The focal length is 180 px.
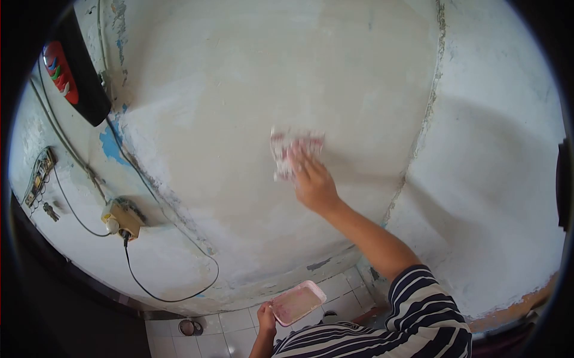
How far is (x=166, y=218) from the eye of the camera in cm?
38.6

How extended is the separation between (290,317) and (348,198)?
0.476 meters

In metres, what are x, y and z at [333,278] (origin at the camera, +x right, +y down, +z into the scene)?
(0.384, 0.826, 1.444)

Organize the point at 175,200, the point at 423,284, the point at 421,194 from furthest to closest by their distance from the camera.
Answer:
the point at 421,194 > the point at 175,200 > the point at 423,284

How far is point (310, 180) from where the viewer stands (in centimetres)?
36.5

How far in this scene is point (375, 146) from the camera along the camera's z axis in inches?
20.46

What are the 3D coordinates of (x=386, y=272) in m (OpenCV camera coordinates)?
(0.212, 0.195, 0.334)

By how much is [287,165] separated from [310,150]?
6.1cm

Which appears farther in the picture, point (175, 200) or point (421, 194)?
point (421, 194)

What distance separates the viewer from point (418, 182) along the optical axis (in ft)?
2.064

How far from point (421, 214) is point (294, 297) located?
62.5cm

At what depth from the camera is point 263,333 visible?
42.1 centimetres

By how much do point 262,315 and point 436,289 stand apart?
1.628 ft

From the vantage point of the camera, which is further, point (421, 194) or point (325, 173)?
point (421, 194)

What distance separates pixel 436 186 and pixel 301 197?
0.548m

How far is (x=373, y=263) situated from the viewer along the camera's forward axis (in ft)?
1.146

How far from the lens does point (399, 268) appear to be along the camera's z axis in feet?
1.055

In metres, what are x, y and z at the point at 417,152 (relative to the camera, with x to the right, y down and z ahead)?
(0.499, -0.127, 0.588)

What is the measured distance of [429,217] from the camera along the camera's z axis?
598mm

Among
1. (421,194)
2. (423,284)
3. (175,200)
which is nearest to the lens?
(423,284)

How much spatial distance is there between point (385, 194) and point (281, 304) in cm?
62.3

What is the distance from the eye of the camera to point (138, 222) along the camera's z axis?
327mm
